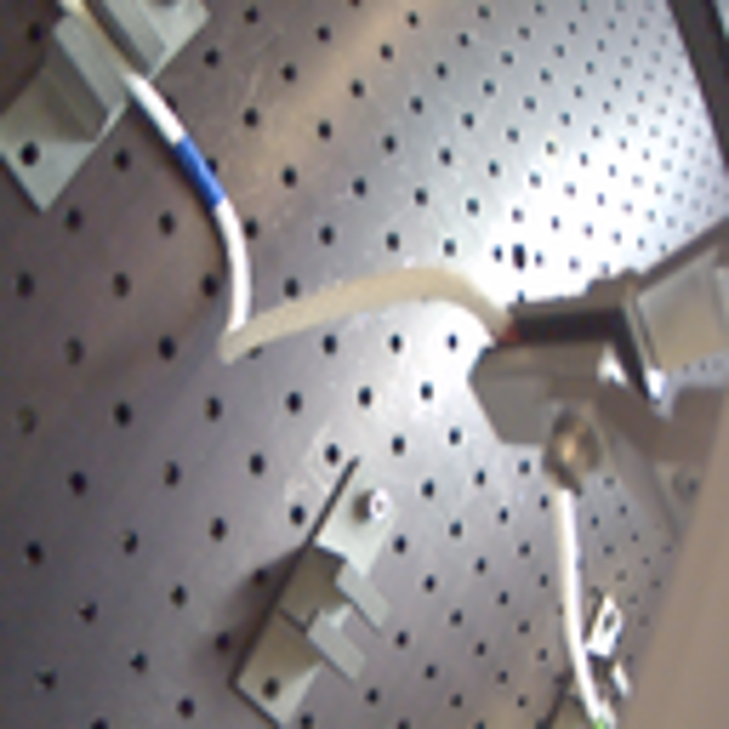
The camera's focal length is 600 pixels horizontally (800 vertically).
So how far away from us is the point at (429,219) in this picture (centimeters)? No need to be exact. Spell it out.

twenty-eight centimetres

Next: the point at (538,128) or the point at (264,190), which is closer to the camera?

the point at (264,190)

How distant is the point at (54,299) from the point at (429,219) (centimeters)? No need to be exact. Spell it out.

seventeen centimetres

